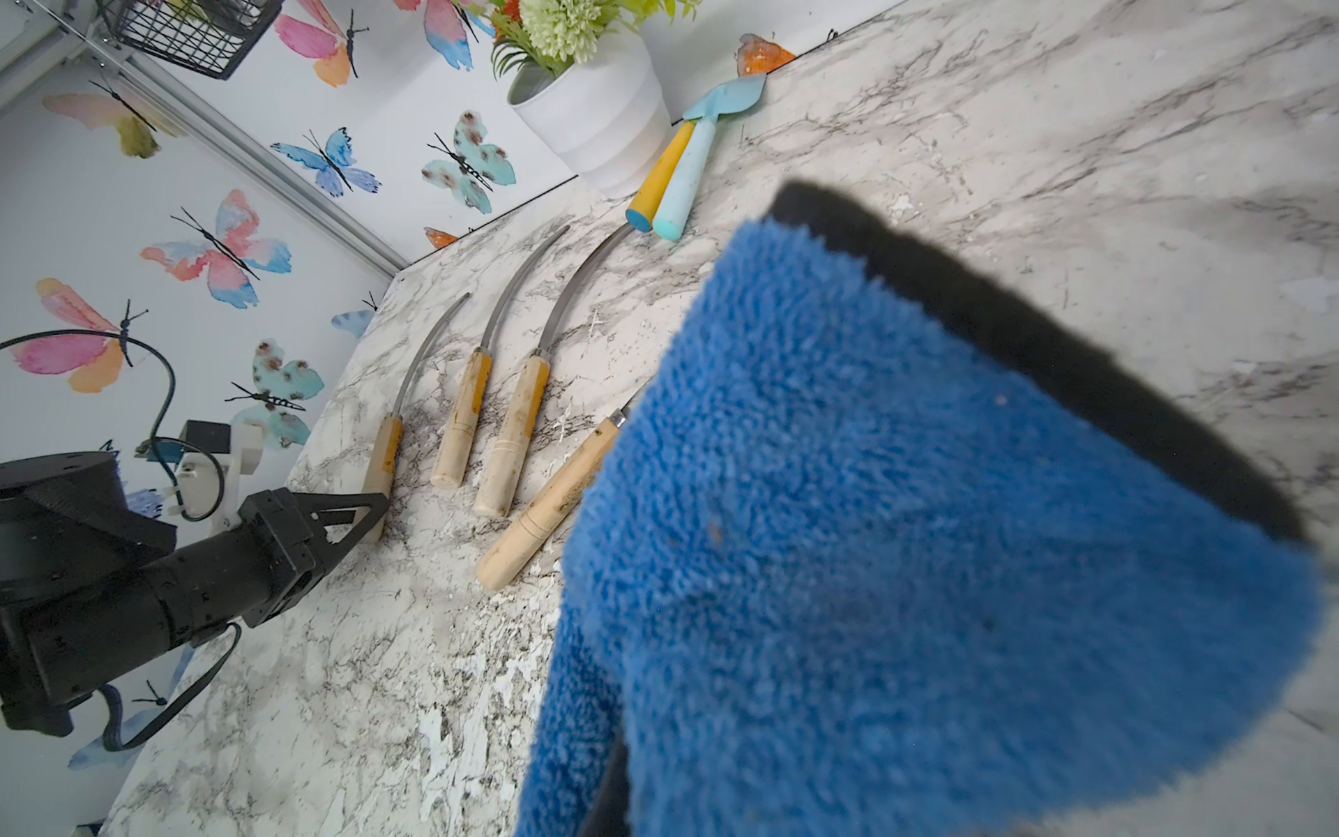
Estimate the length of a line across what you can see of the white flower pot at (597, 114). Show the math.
Physical span ≈ 11.0 cm
Edges: (545, 143), (662, 95)
Span in pixels = √((662 - 545)² + (143 - 95)²) = 126 px
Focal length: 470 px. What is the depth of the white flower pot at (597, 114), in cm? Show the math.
Distance from the camera = focal length × physical span / span in pixels = 470 × 11.0 / 126 = 41.0 cm
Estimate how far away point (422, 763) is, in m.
0.29
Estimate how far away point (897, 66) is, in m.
0.34
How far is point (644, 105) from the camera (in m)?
0.40
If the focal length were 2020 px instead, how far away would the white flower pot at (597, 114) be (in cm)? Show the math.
Distance from the camera = focal length × physical span / span in pixels = 2020 × 11.0 / 126 = 176.3 cm
